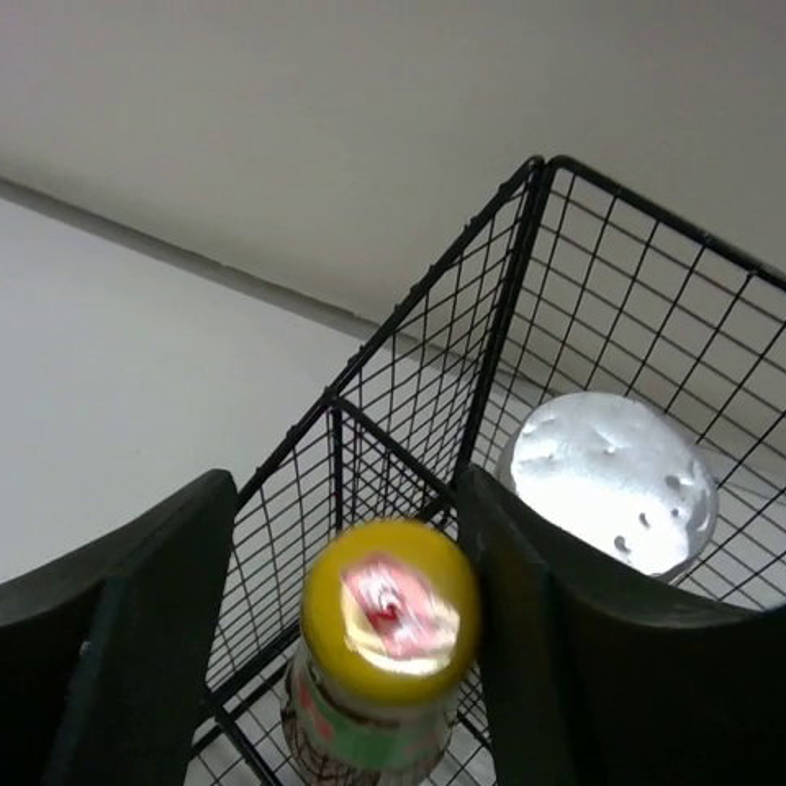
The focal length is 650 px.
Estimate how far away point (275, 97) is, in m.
0.375
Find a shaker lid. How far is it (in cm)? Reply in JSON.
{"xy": [392, 605], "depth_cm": 10.8}
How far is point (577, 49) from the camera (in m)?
0.286
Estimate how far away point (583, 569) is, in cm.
8.5
